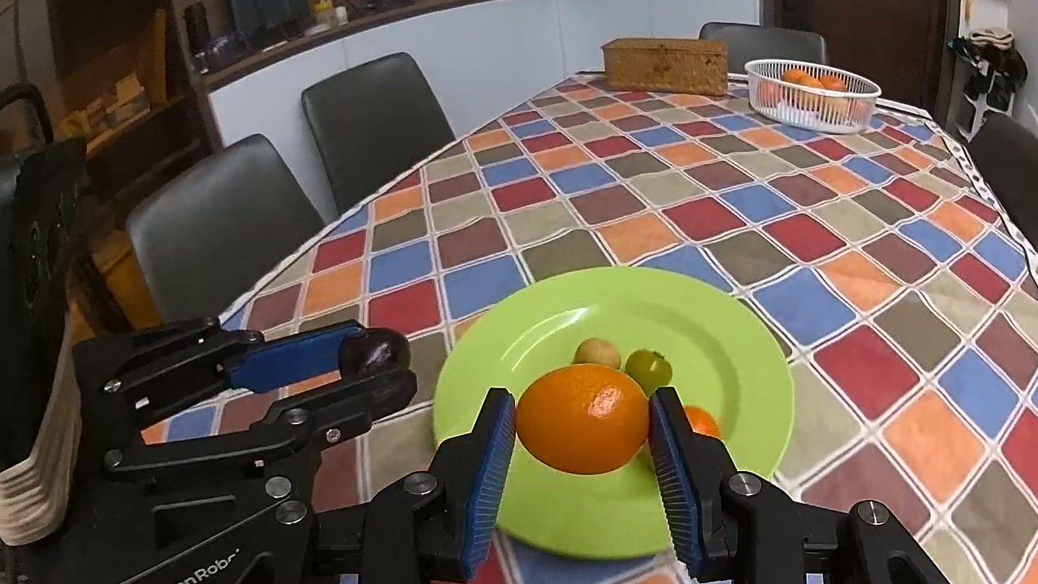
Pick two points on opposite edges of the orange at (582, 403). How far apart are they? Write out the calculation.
Real size ≈ 3.2 cm
Endpoints: (582, 363), (582, 475)
Size in the image = 475 - 363 = 112 px
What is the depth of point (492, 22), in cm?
138.8
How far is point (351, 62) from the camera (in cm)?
94.4
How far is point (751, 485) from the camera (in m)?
0.077
